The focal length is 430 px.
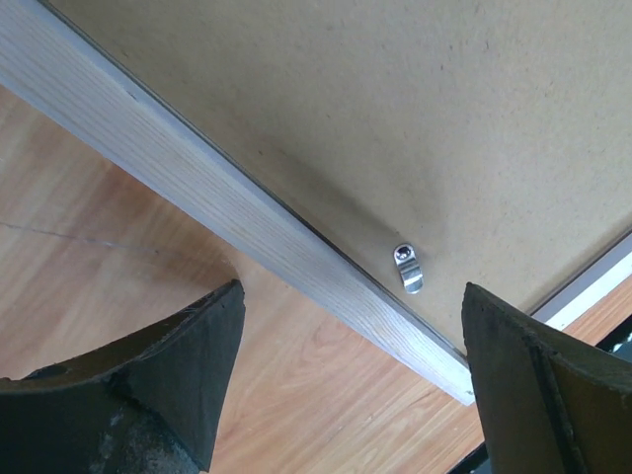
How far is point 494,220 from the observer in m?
0.163

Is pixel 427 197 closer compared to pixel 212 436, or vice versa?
pixel 212 436

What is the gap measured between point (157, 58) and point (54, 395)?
0.080 metres

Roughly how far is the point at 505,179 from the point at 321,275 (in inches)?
3.06

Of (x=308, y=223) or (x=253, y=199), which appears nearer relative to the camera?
(x=253, y=199)

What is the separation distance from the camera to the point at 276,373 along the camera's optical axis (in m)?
0.184

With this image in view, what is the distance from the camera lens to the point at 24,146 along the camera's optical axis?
11.4 centimetres

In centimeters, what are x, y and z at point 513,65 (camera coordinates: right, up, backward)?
(6.3, 5.5, -13.1)

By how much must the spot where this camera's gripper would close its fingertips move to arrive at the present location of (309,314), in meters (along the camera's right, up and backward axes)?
(-0.015, -0.012, -0.023)

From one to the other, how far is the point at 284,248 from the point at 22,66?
0.074 meters

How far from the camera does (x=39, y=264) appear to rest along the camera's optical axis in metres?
0.131

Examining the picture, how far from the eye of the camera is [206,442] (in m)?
0.114

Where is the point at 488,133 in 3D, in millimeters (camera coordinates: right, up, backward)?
(59, 35, -142)

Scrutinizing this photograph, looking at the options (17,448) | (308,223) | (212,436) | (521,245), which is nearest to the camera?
(17,448)

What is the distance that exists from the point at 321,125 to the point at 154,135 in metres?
0.046

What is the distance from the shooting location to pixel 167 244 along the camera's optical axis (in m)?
0.139

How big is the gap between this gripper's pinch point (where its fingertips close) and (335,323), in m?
0.035

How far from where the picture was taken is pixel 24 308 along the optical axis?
0.138 meters

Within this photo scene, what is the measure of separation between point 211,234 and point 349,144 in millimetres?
53

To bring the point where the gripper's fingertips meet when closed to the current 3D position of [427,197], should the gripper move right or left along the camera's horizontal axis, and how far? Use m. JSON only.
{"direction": "right", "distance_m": 0.027}

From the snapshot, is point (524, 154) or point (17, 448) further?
point (524, 154)

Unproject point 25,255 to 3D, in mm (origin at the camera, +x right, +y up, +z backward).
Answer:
(-83, -5, -129)

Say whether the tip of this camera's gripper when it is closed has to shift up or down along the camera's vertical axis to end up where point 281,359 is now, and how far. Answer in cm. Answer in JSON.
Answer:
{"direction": "down", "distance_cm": 3.3}

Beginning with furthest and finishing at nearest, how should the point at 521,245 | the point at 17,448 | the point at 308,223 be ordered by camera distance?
the point at 521,245
the point at 308,223
the point at 17,448

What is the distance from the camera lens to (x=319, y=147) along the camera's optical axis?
129mm

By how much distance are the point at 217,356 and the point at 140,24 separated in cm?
8.6

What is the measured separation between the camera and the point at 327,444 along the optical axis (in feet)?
0.732
